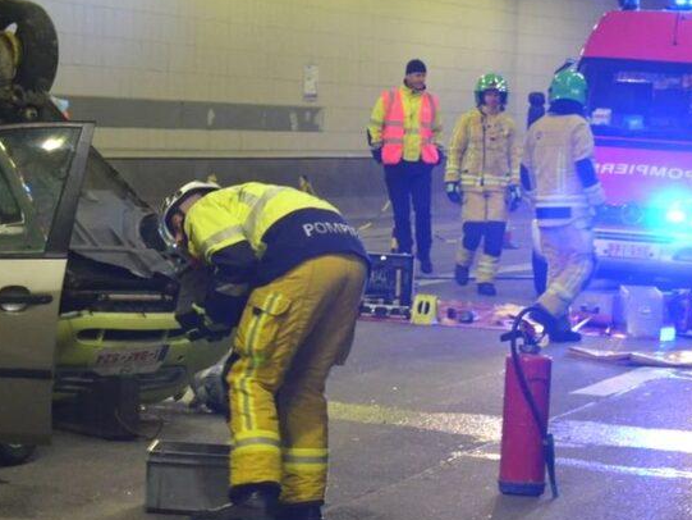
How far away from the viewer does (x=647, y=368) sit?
43.2 ft

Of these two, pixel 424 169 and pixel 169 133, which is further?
pixel 169 133

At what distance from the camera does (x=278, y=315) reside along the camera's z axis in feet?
25.1

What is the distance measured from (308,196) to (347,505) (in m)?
1.38

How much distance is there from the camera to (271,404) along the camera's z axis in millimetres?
7681

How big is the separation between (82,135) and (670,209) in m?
8.78

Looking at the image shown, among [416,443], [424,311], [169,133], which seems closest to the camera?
[416,443]

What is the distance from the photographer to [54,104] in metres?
11.4

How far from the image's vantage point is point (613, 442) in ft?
33.4

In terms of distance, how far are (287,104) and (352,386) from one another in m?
16.2

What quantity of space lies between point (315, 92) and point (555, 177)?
14.6 meters

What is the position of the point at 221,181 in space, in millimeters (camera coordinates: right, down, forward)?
(-1652, -1048, 25554)

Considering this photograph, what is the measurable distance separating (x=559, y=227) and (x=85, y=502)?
664cm

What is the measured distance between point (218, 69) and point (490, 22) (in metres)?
9.12

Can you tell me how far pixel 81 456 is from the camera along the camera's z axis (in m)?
9.26

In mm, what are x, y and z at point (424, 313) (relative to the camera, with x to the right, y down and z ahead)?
(612, 417, 15212)

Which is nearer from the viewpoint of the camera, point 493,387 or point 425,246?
point 493,387

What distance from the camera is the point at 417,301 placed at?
50.0 ft

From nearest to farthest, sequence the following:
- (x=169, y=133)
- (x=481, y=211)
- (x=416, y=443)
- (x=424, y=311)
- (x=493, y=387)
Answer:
1. (x=416, y=443)
2. (x=493, y=387)
3. (x=424, y=311)
4. (x=481, y=211)
5. (x=169, y=133)

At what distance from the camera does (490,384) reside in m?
12.1

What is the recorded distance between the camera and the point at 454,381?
12.2 metres

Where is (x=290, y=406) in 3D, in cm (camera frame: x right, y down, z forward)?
(-22, 60, 784)

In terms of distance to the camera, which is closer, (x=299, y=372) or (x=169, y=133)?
(x=299, y=372)
